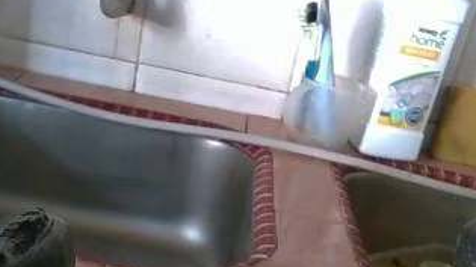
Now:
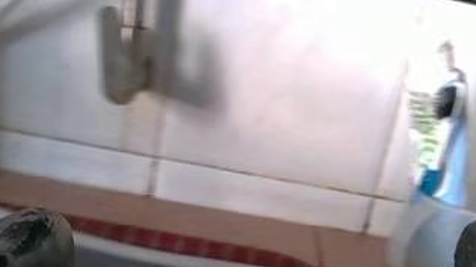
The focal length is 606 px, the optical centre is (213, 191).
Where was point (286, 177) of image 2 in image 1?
[227, 78]
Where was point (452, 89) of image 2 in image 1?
[315, 3]
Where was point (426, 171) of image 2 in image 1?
[308, 62]
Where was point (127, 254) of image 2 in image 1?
[115, 119]
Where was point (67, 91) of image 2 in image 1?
[75, 14]
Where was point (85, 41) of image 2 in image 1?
out of view
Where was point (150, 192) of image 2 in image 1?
[133, 88]
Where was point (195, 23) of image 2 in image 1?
out of view
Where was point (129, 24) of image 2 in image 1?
out of view
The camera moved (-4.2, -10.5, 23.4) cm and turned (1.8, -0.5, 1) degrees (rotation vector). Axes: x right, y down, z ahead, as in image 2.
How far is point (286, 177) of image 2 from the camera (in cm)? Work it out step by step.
Match in image 1: (227, 78)
Lens distortion: small
Without the rotation = (227, 78) rotated by (-1.8, 0.5, -1) degrees = (230, 97)
Shift in y = 97 - 177 = -80 px
Pixels from centre = 97 - 191 = -94 px
Depth = (focal length · move down - pixels from centre · move ahead) / shift = (606 · (-10.5) - (-94) · 23.4) / (-80) = (-6363 - (-2199.6)) / (-80) = -4163.4 / (-80) = 52.0 cm
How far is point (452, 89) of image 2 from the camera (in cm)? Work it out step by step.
Match in image 1: (315, 3)
Lens distortion: small
Without the rotation = (315, 3) rotated by (-1.8, 0.5, -1) degrees = (316, 22)
Shift in x = 316 - 452 = -136 px
Pixels from centre = 316 - 213 = 103 px
Depth = (focal length · move right - pixels from centre · move ahead) / shift = (606 · (-4.2) - 103 · 23.4) / (-136) = (-2545.2 - 2410.2) / (-136) = -4955.4 / (-136) = 36.4 cm
